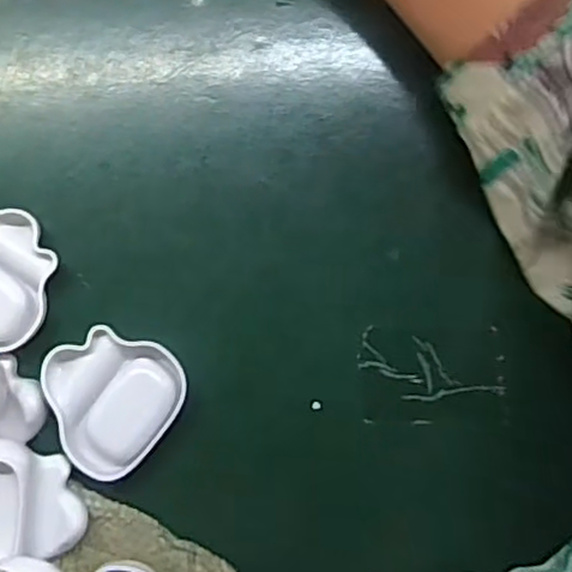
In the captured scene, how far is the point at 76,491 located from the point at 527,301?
9.13 inches

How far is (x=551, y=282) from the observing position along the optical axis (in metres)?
0.36

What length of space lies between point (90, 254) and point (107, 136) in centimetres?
6.1

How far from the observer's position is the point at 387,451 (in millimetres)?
361

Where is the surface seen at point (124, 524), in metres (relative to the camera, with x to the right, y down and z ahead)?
(-0.077, 0.108, 0.345)

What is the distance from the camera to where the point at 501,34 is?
310mm

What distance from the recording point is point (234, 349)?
355mm

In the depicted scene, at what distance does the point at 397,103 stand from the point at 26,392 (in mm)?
232

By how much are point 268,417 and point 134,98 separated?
0.17m

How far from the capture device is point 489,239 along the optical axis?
1.188 feet

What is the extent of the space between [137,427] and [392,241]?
0.15 meters

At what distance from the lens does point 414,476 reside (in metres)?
0.36

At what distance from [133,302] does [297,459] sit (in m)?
0.11

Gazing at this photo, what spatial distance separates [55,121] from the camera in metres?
0.35

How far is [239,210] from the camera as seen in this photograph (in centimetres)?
35.5

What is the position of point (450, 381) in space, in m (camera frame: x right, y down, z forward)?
(0.076, 0.043, 0.363)

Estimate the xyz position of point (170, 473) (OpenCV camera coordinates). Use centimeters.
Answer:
(-5.5, 8.5, 34.4)

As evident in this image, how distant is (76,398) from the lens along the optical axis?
13.32 inches
